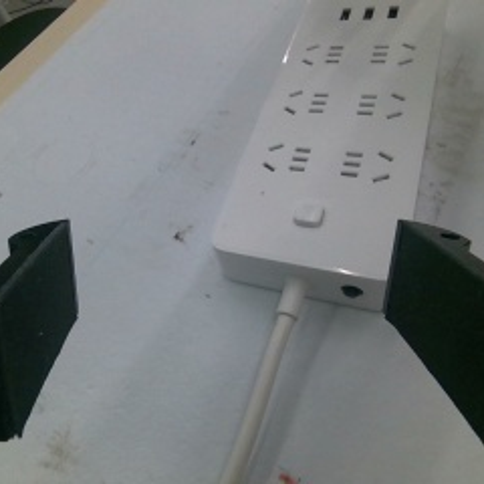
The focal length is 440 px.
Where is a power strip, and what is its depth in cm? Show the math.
Location: (323, 190)
Edge pixels: (259, 123), (422, 158)
Span in pixels = sqrt((422 - 259)**2 + (158 - 123)**2) = 167 px
True span ~ 8.5 cm
Distance = focal length * true span / span in pixels = 440 * 8.5 / 167 = 22.4 cm
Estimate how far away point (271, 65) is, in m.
0.317
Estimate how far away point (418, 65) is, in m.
0.236
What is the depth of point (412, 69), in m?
0.236
